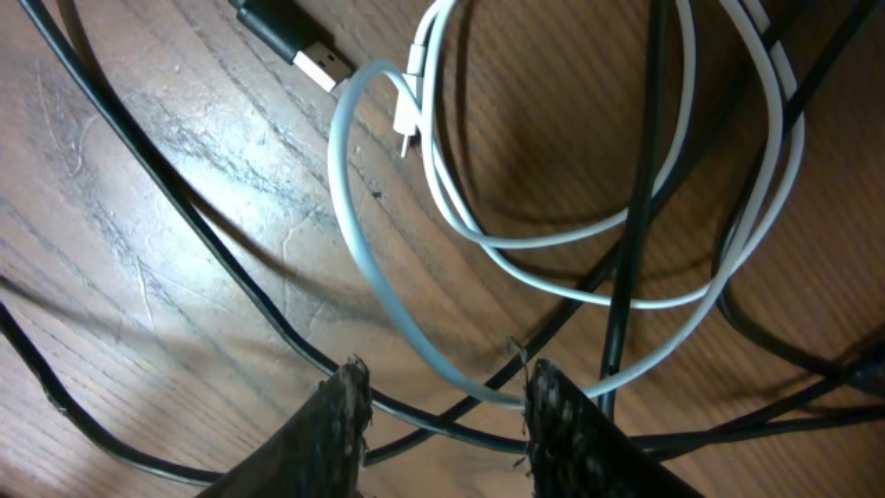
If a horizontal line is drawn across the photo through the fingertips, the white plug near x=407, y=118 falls above it.
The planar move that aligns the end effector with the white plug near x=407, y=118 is 10 mm to the left and 50 mm up.
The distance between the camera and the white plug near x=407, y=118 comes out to 136 mm.
